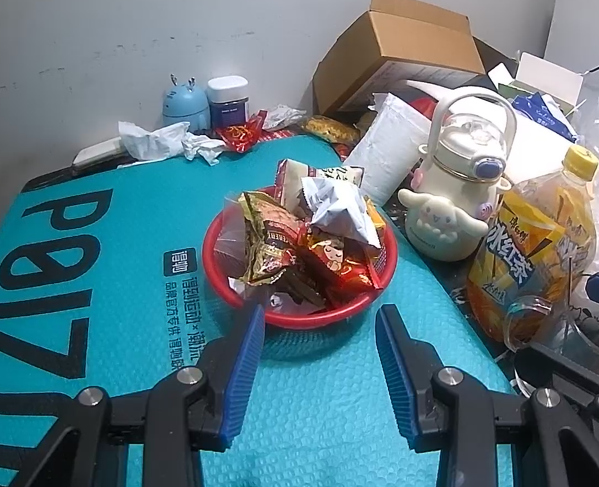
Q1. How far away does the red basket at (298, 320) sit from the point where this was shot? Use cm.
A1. It's roughly 25.0 cm from the lens.

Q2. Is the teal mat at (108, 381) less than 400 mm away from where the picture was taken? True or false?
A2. true

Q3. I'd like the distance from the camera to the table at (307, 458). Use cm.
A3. 22.1 cm.

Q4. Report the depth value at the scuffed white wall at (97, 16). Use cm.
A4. About 39.6 cm from the camera.

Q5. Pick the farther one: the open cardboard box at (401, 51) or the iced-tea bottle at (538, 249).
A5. Looks like the open cardboard box.

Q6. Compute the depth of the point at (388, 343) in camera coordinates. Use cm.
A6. Maybe 10.1 cm.

